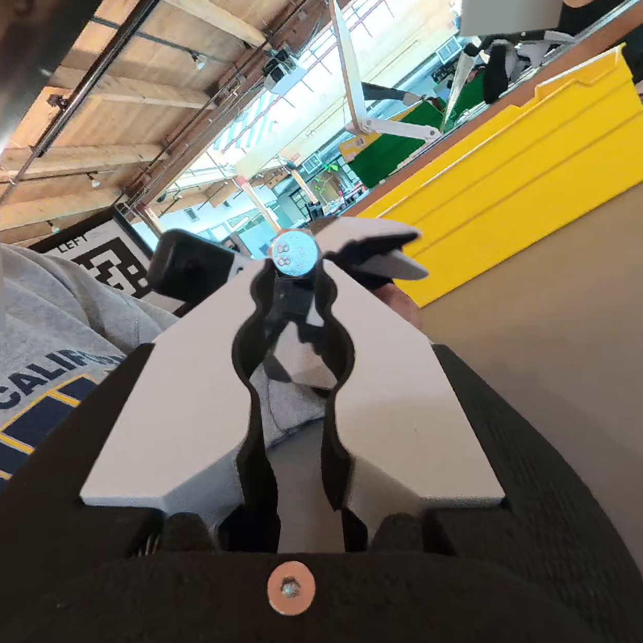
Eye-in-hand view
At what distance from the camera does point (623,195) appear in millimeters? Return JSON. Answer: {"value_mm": 354}
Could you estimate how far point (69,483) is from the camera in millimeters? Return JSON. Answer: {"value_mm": 65}
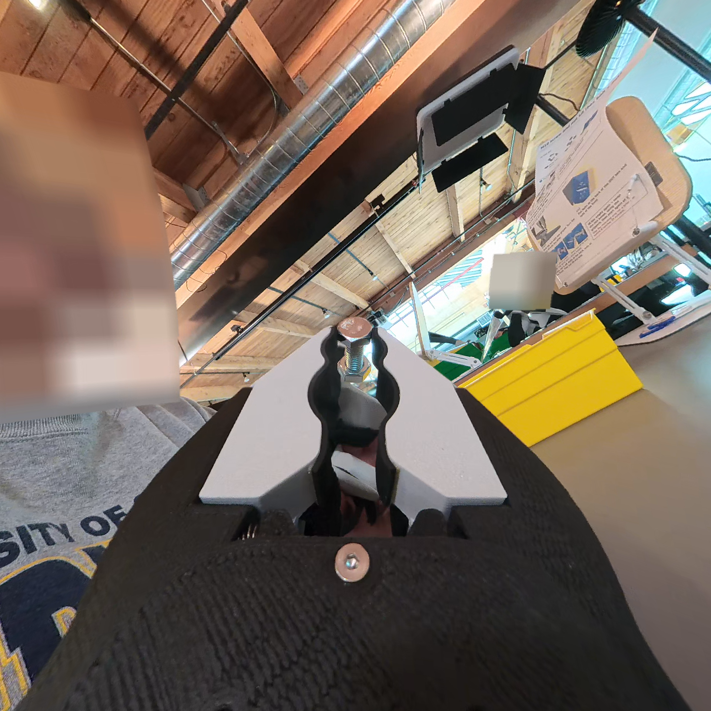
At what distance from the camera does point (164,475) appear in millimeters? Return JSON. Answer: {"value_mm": 69}
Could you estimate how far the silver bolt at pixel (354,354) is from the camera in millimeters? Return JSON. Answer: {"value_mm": 151}
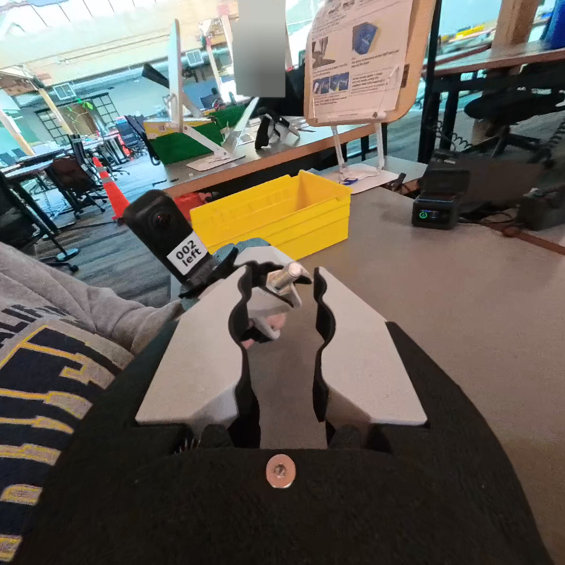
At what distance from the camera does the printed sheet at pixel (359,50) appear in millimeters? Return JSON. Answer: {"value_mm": 627}
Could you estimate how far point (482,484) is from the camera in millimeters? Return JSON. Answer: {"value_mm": 50}
